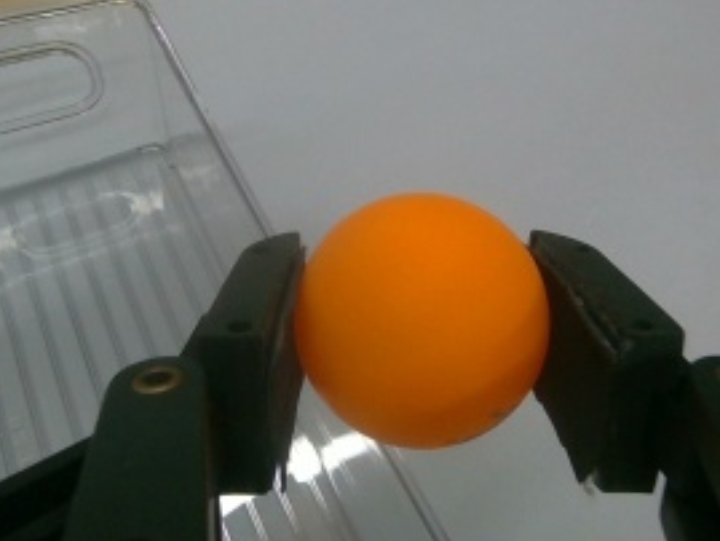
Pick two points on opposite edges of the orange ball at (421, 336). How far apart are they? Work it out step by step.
Physical size: about 3.5 cm
Edges: (421, 194), (421, 445)
Size in pixels = 445 - 194 = 251 px
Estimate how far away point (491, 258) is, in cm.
7.2
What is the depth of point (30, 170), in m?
0.235
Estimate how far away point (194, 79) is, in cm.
28.1
